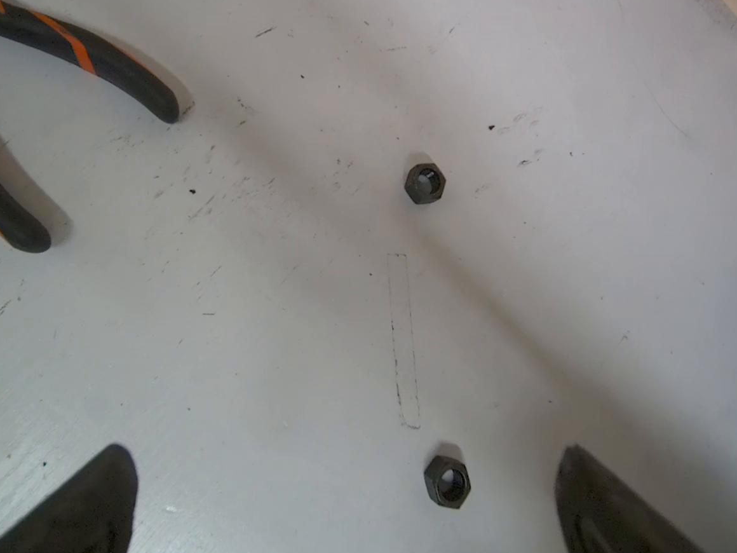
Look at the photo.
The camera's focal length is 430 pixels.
Q: Taking the grey-silver nut at 427,182 as the starting point, is the black nut at 448,484 up or down in the frame?
A: down
Q: State whether the fingertips appear to the right or left of the black nut at 448,484 in the image.
A: left
